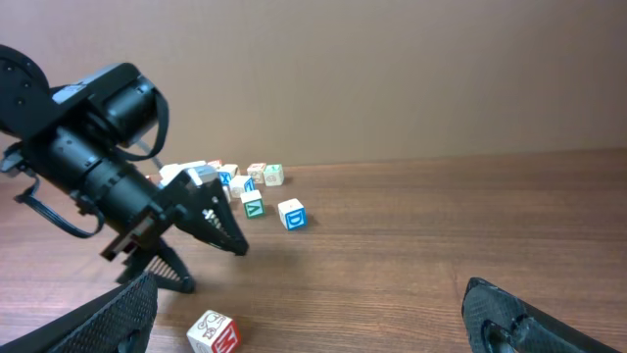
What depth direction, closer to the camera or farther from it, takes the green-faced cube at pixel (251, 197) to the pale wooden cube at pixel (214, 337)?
closer

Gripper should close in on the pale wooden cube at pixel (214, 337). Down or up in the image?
down

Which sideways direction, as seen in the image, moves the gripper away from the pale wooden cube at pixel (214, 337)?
right

